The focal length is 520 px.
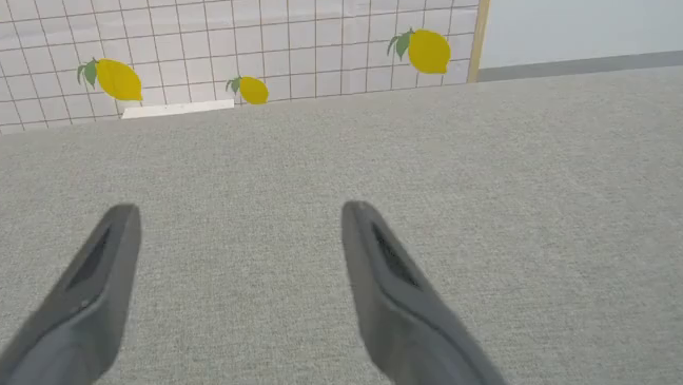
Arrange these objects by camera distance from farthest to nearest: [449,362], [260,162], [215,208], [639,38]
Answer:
1. [639,38]
2. [260,162]
3. [215,208]
4. [449,362]

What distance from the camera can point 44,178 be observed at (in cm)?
36.4

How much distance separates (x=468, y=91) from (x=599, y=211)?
0.191 metres

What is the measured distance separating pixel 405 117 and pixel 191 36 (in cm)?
58.3

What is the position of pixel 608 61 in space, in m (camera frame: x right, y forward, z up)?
(0.591, 1.308, 0.298)

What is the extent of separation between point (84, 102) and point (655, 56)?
4.143 feet

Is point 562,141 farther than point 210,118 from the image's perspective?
No

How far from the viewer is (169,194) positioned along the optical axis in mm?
344

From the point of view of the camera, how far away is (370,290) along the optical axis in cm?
9.0

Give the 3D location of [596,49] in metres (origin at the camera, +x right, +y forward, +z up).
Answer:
(0.561, 1.298, 0.325)

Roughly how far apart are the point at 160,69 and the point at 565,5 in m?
0.875

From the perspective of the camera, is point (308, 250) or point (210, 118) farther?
point (210, 118)

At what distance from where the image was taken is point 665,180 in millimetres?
371

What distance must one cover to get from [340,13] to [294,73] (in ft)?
0.439

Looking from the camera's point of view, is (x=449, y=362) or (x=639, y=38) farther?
(x=639, y=38)

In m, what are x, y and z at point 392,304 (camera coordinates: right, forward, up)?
(0.008, 0.084, -0.017)

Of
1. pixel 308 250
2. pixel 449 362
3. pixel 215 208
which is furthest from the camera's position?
pixel 215 208

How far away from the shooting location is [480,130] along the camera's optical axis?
424mm

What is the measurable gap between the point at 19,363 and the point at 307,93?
964mm

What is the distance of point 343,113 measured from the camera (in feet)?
1.505

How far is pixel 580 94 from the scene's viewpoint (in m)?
0.494

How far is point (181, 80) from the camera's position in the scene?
0.928m

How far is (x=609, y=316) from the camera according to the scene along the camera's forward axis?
27.8 cm
